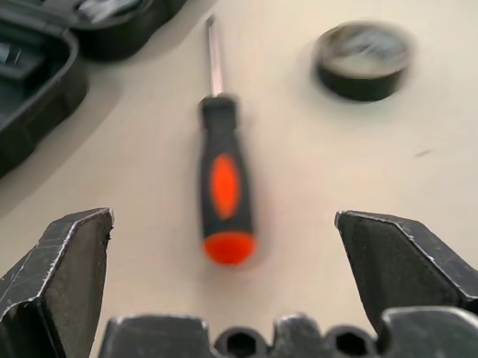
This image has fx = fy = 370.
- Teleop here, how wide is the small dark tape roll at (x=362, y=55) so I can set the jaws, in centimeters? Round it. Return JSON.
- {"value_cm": 5}
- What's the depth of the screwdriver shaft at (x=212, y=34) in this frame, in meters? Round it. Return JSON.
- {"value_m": 0.25}
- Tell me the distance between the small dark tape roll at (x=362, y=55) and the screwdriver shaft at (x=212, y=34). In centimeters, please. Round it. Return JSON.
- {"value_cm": 10}
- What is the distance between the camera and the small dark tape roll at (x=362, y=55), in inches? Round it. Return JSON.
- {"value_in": 9}
